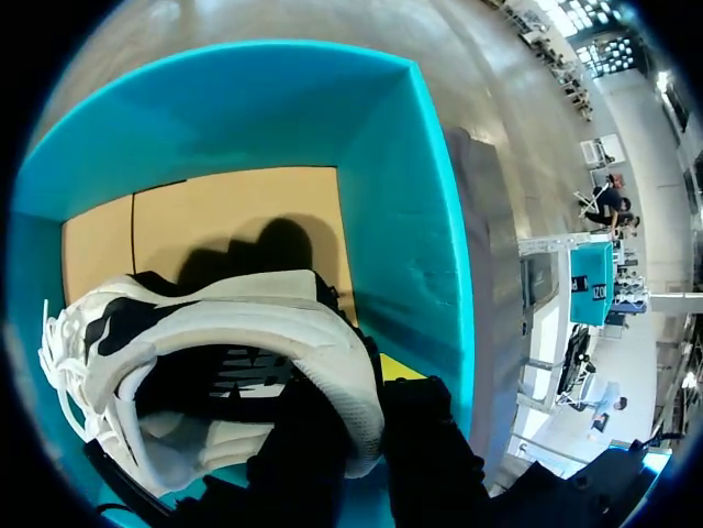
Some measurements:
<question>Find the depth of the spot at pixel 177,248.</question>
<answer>14.6 centimeters from the camera.</answer>
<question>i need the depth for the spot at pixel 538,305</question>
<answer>182.9 centimeters from the camera.</answer>
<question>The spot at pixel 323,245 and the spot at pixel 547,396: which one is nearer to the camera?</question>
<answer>The spot at pixel 323,245 is nearer the lens.</answer>
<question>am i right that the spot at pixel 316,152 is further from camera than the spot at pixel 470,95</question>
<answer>No.</answer>
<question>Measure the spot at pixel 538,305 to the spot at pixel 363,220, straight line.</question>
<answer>Looks like 242.0 centimeters.</answer>
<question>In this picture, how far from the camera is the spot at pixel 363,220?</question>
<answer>It's roughly 17.1 centimeters from the lens.</answer>
